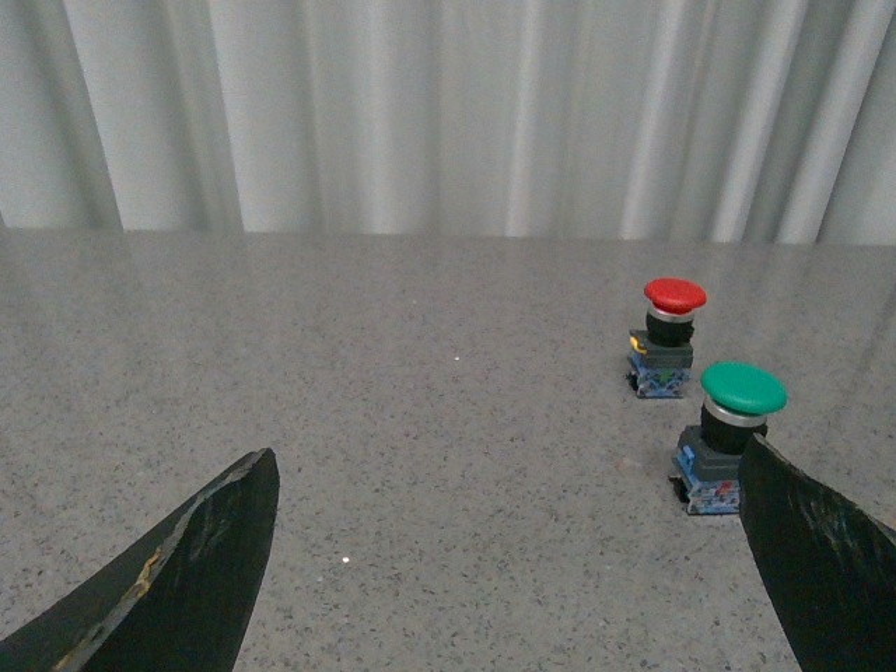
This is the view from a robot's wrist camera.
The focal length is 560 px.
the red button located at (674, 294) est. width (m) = 0.037
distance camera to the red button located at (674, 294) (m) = 0.352
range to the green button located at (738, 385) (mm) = 262
